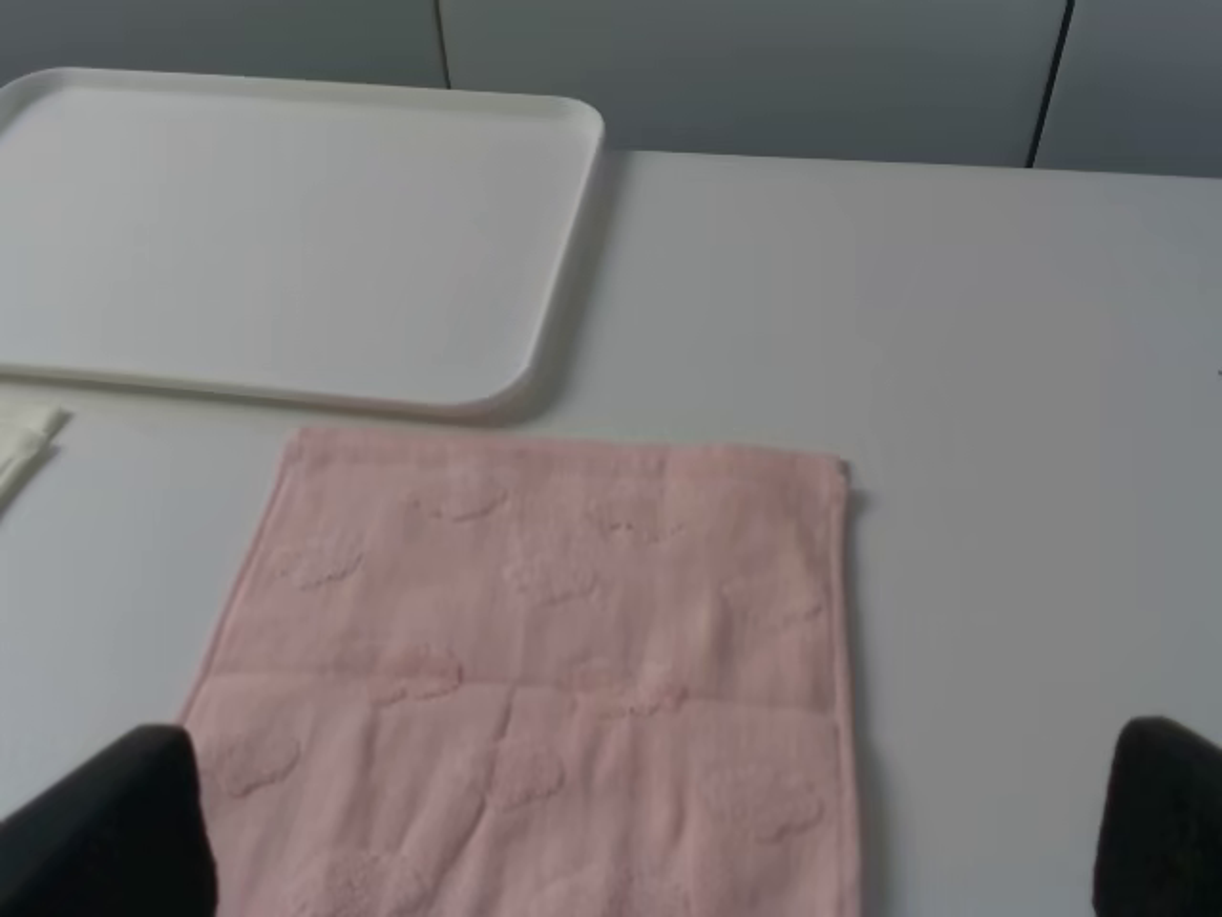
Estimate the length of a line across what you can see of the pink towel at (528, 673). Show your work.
True size: about 23.8 cm
Opposite edges: (201, 673), (846, 673)
Apparent size = 846 - 201 = 645 px
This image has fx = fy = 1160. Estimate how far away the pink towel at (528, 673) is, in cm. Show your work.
Distance = focal length * true size / apparent size = 1160 * 23.8 / 645 = 42.8 cm
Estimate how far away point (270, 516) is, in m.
0.484
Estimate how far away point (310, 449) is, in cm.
50.8
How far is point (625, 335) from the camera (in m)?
0.559
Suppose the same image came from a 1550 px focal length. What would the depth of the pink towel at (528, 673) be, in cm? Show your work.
Distance = focal length * true size / apparent size = 1550 * 23.8 / 645 = 57.2 cm
